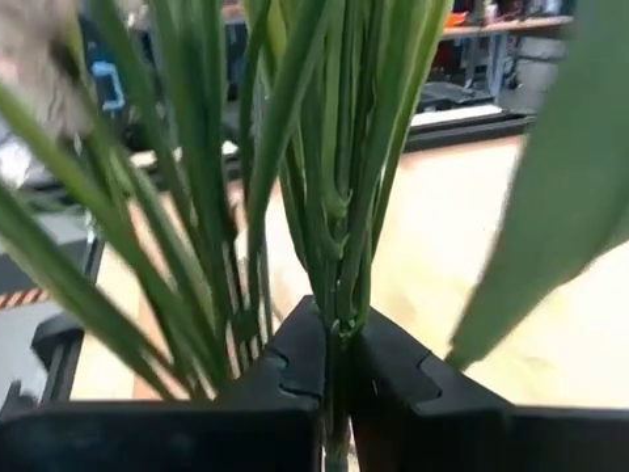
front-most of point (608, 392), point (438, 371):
point (438, 371)
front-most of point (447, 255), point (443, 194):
point (447, 255)
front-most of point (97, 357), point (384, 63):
point (384, 63)
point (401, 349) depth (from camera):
7.5 centimeters
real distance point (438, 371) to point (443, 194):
51.8 centimeters
